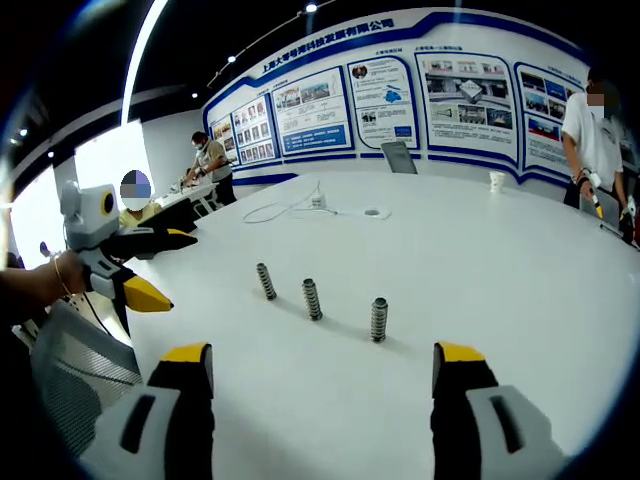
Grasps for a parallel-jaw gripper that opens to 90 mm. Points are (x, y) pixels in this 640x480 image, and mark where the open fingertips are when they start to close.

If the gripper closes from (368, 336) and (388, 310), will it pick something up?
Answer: Yes

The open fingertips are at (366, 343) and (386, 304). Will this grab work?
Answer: Yes

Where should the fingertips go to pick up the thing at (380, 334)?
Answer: [[361, 321], [396, 323]]

